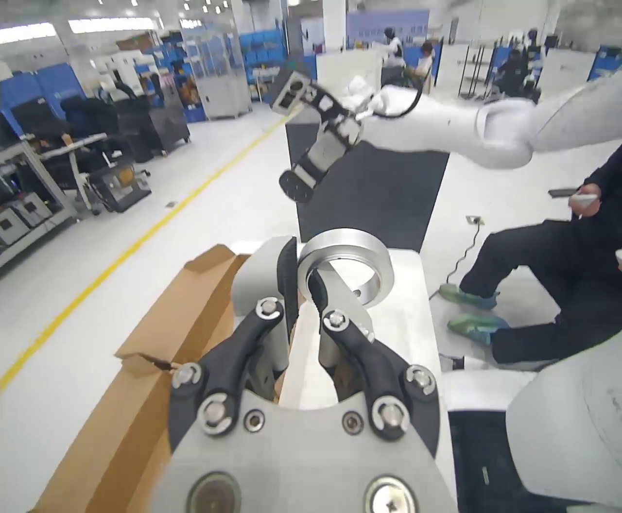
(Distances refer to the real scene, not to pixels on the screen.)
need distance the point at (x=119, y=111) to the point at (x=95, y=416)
approximately 440.9 centimeters
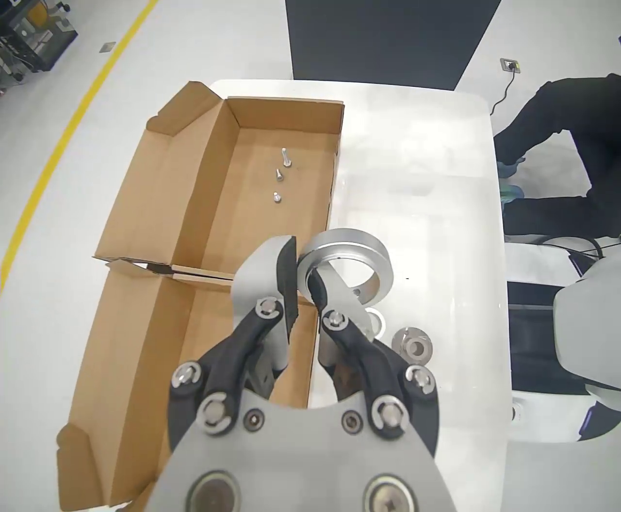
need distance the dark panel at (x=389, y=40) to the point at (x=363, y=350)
approximately 121.1 centimeters
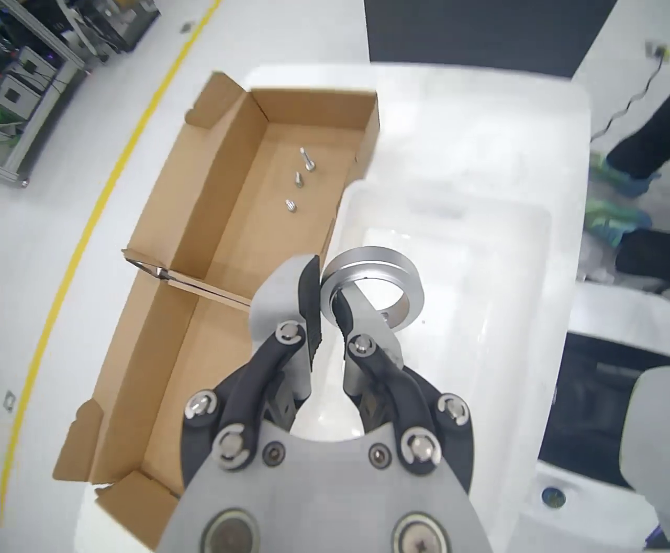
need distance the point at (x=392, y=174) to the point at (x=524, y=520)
approximately 77.4 centimeters
